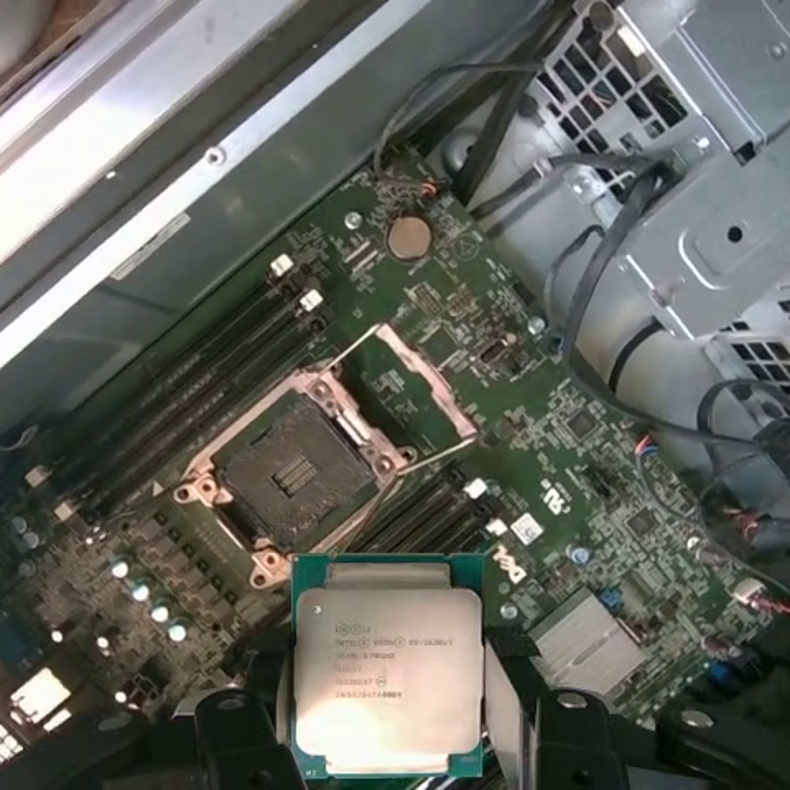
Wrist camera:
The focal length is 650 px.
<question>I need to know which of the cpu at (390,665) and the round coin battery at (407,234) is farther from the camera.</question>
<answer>The round coin battery.</answer>
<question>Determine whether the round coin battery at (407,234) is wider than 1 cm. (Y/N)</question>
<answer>Y.</answer>
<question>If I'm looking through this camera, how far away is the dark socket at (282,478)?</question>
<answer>31.5 cm.</answer>
